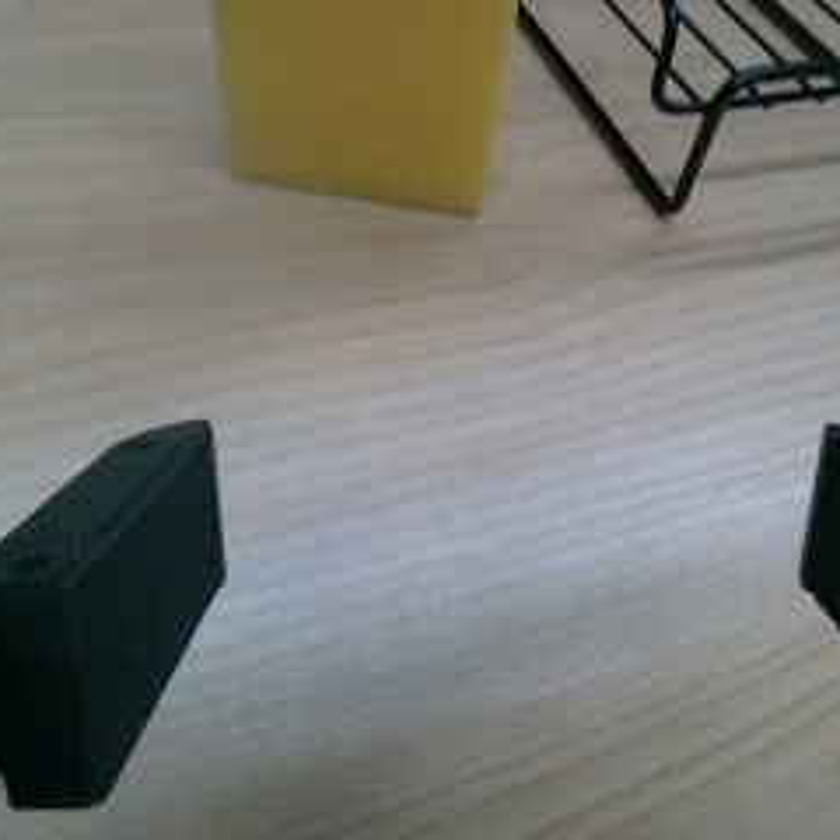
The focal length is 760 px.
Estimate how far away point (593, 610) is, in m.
0.149
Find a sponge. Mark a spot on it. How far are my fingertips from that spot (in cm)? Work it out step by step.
Where the fingertips would meet: pixel (506, 471), depth ≈ 11.4 cm
Sponge: pixel (362, 78), depth ≈ 18.0 cm
Forward = object depth - fingertip depth = 18.0 - 11.4 = 6.6 cm
Right of the fingertips ≈ -2.8 cm
Down from the fingertips ≈ -8.9 cm
Total distance = sqrt(forward^2 + right^2 + down^2) = sqrt(6.6^2 + (-2.8)^2 + (-8.9)^2) = 11.4 cm
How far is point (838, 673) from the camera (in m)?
0.147
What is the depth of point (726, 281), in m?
0.207
